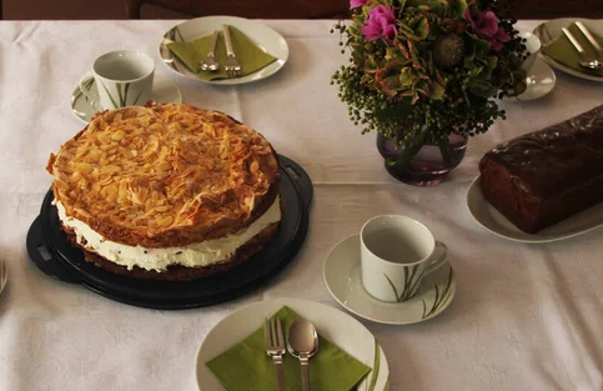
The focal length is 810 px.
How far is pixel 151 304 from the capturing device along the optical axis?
3.44 feet

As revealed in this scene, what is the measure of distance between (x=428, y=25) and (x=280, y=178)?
295mm

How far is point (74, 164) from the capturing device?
3.72ft

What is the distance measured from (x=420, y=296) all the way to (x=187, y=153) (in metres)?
0.38

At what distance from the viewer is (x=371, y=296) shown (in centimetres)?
109

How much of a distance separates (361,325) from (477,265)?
0.24 metres

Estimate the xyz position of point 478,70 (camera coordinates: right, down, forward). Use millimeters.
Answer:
(238, -168, 1090)

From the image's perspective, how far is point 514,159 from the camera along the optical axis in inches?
48.1

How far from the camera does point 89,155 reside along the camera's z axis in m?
1.15

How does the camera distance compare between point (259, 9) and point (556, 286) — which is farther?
point (259, 9)

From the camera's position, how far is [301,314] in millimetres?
1043

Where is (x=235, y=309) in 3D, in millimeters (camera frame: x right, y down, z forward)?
(-87, 150, 1075)

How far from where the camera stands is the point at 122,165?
1.13 metres

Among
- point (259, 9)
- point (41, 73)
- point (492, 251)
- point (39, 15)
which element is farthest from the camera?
point (39, 15)

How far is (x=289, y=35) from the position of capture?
5.43 ft

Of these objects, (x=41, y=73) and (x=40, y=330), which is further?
(x=41, y=73)

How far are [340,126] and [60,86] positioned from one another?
51 centimetres

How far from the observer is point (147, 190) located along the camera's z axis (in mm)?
1082

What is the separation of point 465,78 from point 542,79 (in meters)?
0.50

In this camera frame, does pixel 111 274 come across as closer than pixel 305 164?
Yes

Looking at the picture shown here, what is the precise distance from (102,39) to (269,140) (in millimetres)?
449

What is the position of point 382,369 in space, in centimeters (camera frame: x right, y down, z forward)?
(10, 21, 98)

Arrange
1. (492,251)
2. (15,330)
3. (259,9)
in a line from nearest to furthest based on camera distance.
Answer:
(15,330)
(492,251)
(259,9)
